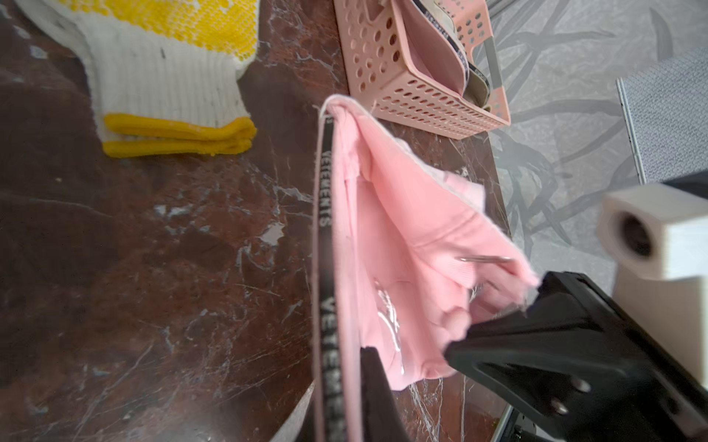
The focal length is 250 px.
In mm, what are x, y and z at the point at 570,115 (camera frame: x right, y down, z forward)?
(463, -209, 528)

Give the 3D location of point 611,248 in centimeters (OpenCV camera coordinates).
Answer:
(13.6, 1.4, 13.0)

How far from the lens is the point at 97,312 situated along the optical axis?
0.409 feet

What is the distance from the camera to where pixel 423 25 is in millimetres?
201

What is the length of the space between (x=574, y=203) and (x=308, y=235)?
0.62 metres

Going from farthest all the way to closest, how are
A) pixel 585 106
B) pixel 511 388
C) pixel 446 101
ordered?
pixel 585 106, pixel 446 101, pixel 511 388

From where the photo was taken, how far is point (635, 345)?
12.1cm

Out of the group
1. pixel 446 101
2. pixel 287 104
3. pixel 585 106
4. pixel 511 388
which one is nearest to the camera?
pixel 511 388

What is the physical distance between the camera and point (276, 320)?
183 millimetres

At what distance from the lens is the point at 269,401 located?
0.17 metres

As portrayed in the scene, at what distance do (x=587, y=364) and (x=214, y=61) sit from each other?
26.7 centimetres

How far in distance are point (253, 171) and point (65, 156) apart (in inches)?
3.75

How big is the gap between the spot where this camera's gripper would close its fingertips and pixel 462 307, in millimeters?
78

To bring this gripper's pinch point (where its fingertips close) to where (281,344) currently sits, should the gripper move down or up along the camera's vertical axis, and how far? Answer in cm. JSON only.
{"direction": "down", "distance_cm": 3.6}

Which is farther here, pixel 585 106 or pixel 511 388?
pixel 585 106

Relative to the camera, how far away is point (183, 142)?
153 millimetres

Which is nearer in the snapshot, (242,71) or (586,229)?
(242,71)

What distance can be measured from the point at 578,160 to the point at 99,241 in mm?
743

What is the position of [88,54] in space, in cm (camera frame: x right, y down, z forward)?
(-13.8, -8.1, 12.9)

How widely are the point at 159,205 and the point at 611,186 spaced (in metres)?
0.73

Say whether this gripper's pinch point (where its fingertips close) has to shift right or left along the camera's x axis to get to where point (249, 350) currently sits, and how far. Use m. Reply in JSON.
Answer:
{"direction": "left", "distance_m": 0.070}

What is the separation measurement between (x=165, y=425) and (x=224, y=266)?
0.274 feet

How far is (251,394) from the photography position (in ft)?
0.54

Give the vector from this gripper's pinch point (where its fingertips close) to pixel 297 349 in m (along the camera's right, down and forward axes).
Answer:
(-0.043, 0.043, 0.095)

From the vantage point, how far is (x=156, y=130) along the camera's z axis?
14.0 centimetres

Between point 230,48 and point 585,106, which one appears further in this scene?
point 585,106

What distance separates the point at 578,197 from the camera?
537 millimetres
